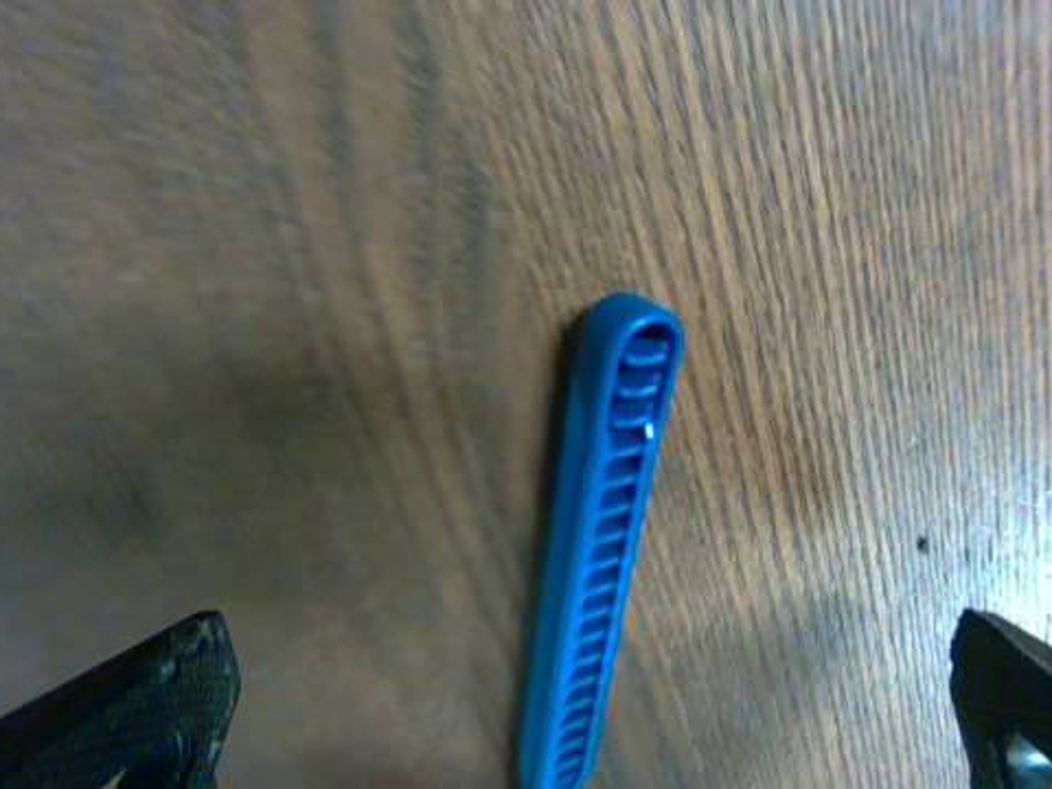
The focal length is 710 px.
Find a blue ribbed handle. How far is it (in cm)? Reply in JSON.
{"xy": [634, 336], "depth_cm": 8.9}
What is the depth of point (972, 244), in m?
0.092
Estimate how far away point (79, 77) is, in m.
0.083
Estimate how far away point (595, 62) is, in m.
0.084
